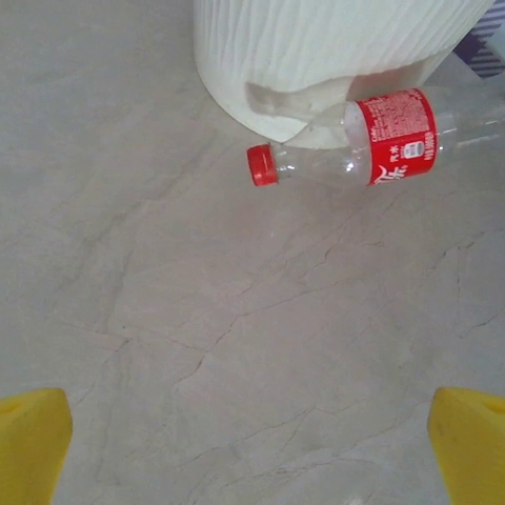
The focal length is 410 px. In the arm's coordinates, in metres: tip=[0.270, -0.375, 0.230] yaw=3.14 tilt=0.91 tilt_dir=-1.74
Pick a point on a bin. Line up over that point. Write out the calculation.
Bin: pixel (337, 46)
Going straight down, the gripper lands at: (184, 433)
Gap right in the image ≈ 0.078 m
Gap up in the image ≈ 0.233 m
Image right, in the arm's axes = (cos(yaw), sin(yaw)) = (cos(3.14), sin(3.14)) = (-1.000, 0.002)
Image up, in the arm's axes = (-sin(yaw), cos(yaw)) = (-0.002, -1.000)
Move = gap right * image right + gap up * image up = 0.078 * (-1.000, 0.002) + 0.233 * (-0.002, -1.000) = (-0.078, -0.233) m
Target = tip + move = (0.270, -0.375) + (-0.078, -0.233) = (0.192, -0.608) m
Distance to move = sqrt((-0.078)^2 + (-0.233)^2) = 0.246 m
Lined up before the move (within 0.02 m)? 0.246 >= 0.02, so no
